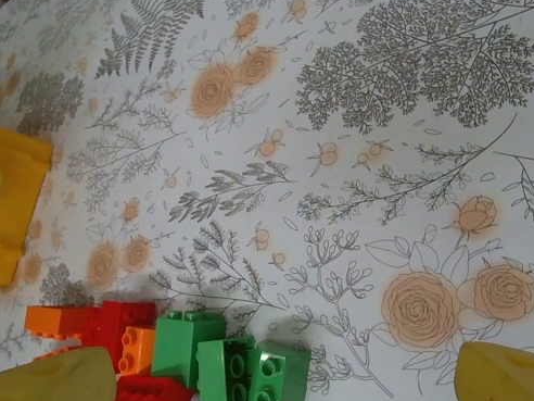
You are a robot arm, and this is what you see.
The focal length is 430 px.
In the frame, the green brick at (179, 334) relative to the green lego at (280, 366) is on the left.
The vertical direction in the image that takes the gripper away from the green lego at (280, 366) is up.
